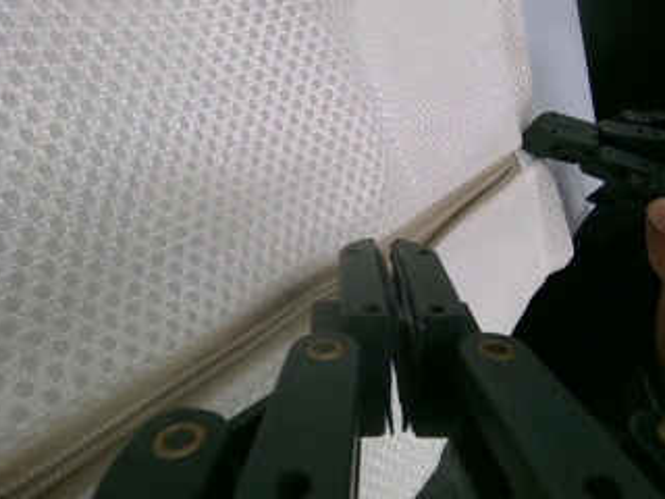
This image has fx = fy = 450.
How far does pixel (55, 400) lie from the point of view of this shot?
Estimated at 0.091 m.
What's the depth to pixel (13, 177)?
About 0.088 m from the camera.
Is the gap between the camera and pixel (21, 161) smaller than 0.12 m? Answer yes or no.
Yes.
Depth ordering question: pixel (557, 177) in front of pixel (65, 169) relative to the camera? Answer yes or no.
No.
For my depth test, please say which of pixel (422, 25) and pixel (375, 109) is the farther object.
My answer is pixel (422, 25).
